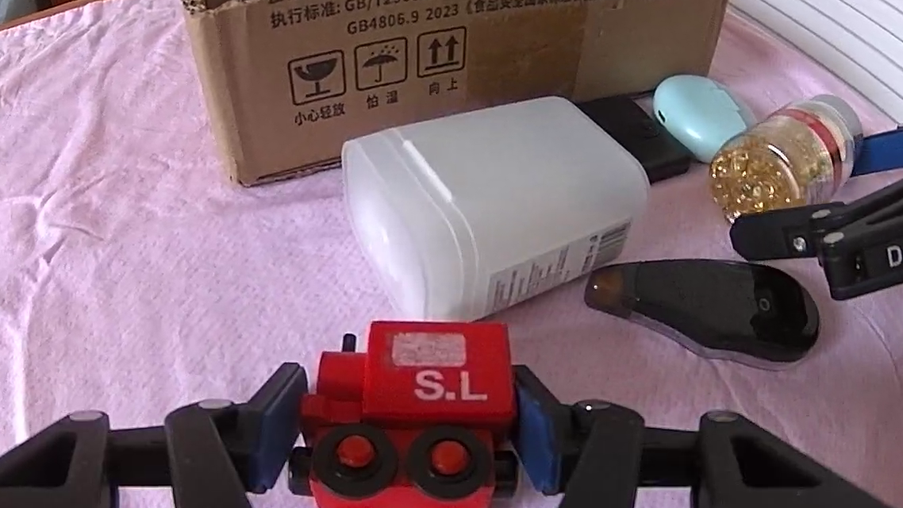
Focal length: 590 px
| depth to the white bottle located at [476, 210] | 15.8 cm |
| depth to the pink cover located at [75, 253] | 19.6 cm |
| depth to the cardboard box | 22.6 cm |
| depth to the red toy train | 12.1 cm |
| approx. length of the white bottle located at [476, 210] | 9.4 cm |
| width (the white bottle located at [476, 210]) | 6.1 cm |
